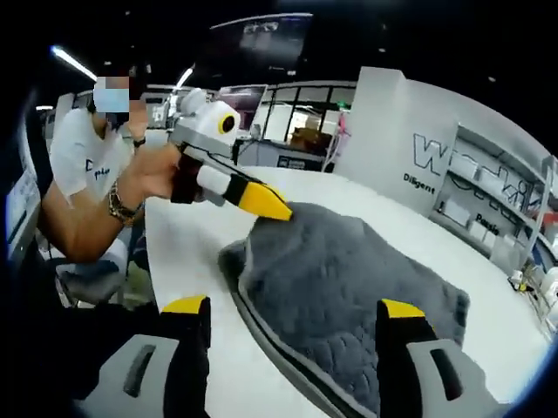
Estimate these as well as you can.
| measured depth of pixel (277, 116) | 4.710 metres |
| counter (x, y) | (187, 239) |
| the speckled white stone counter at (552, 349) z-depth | not in frame |
